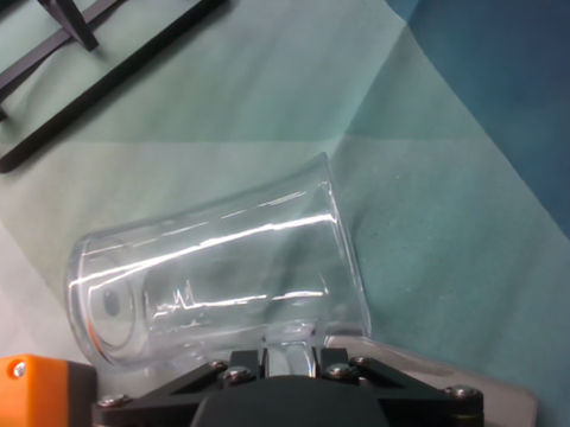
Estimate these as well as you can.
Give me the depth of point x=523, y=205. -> 29.9 centimetres
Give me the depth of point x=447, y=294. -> 28.8 centimetres
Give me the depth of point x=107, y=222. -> 33.0 centimetres
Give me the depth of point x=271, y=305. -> 28.3 centimetres
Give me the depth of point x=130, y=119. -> 35.5 centimetres
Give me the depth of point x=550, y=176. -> 30.3 centimetres
